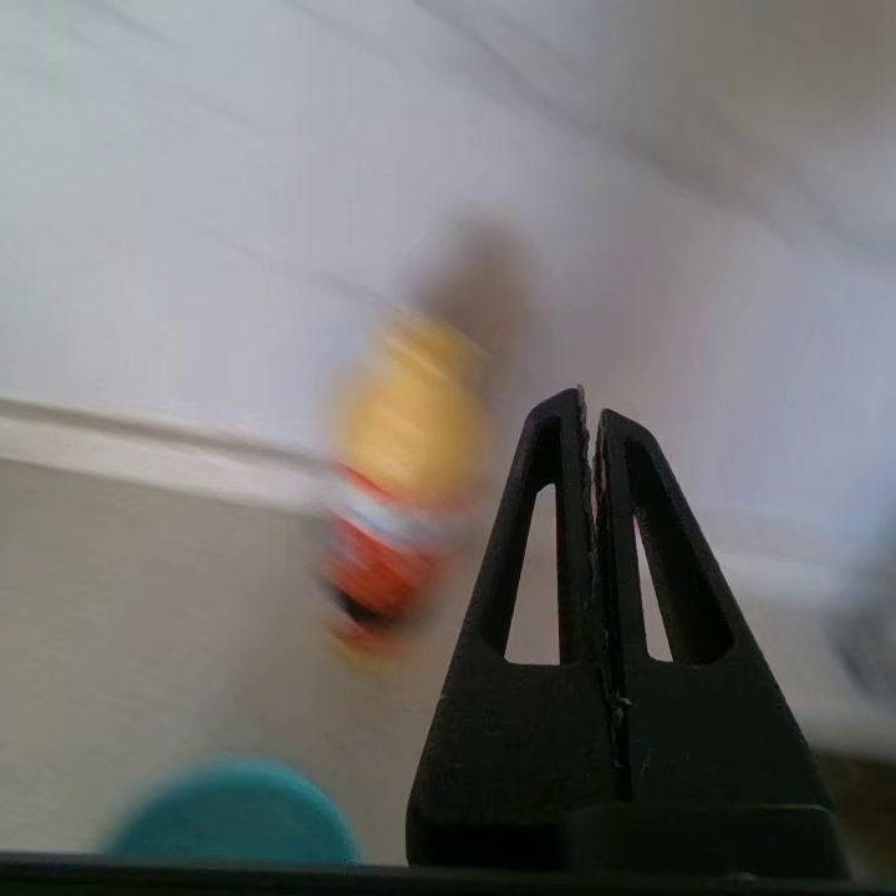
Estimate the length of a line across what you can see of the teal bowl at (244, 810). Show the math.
Actual span: about 9.5 cm
Edge pixels: (133, 809), (343, 812)
Span in pixels = sqrt((343 - 133)^2 + (812 - 809)^2) = 210 px
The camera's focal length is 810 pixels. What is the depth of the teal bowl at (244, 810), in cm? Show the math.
Distance from the camera = focal length * actual span / span in pixels = 810 * 9.5 / 210 = 36.6 cm
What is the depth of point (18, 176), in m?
0.322
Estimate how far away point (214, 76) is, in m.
0.282
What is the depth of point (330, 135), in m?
0.296
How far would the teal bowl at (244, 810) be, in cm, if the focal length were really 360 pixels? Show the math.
Distance from the camera = focal length * actual span / span in pixels = 360 * 9.5 / 210 = 16.3 cm
